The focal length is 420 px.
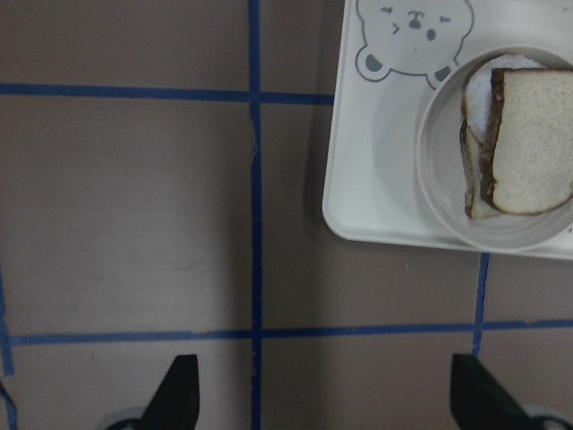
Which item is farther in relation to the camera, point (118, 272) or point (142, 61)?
point (118, 272)

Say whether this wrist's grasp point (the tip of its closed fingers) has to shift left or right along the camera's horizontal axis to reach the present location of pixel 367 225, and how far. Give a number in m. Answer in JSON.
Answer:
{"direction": "right", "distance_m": 0.067}

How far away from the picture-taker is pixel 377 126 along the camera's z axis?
0.40m

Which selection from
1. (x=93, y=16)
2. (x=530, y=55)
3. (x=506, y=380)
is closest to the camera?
(x=93, y=16)

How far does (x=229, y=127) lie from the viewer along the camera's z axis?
390 millimetres

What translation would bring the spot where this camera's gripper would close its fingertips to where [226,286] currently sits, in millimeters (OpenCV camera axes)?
(-75, 12, 254)

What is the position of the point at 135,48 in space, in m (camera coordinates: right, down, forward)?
(-0.137, -0.150, 0.370)

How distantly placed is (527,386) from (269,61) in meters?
0.45

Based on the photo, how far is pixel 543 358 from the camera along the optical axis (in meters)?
0.47

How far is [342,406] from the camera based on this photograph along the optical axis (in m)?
0.45

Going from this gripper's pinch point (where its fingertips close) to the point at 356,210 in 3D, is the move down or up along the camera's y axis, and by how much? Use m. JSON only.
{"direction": "up", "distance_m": 0.064}

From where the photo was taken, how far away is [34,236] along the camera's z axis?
15.18 inches

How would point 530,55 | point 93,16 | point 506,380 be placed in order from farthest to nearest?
point 506,380
point 530,55
point 93,16

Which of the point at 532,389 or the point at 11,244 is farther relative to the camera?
the point at 532,389

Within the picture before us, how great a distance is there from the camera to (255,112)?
0.39m

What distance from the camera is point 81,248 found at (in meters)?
0.39

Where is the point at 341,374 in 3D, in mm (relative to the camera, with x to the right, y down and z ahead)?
(56, 168, 443)

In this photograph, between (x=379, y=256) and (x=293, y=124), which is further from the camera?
(x=379, y=256)

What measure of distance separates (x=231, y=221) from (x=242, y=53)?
6.19 inches

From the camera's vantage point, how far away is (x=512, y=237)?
43.2 centimetres

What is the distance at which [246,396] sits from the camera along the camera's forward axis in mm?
435

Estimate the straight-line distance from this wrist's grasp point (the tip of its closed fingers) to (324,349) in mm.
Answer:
289

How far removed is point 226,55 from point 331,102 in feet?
0.35

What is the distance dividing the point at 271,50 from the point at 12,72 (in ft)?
0.75

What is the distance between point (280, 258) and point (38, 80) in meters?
0.27

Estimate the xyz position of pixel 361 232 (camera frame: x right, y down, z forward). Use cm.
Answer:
(7.3, 1.6, 41.7)

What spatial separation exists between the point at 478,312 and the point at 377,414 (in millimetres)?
157
